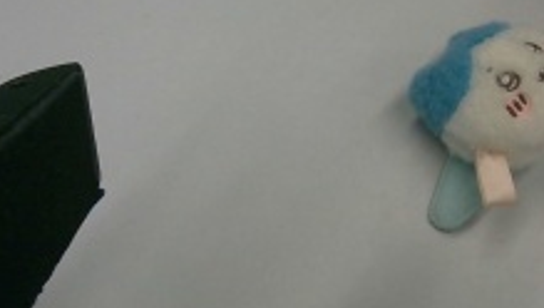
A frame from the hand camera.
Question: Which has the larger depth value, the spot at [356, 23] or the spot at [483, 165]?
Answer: The spot at [356, 23]

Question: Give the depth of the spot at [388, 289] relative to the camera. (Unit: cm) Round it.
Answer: 17 centimeters

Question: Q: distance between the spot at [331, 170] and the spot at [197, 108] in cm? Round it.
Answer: 6 centimeters

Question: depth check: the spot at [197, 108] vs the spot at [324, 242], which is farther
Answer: The spot at [197, 108]

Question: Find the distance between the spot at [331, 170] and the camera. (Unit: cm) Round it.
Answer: 20 centimeters

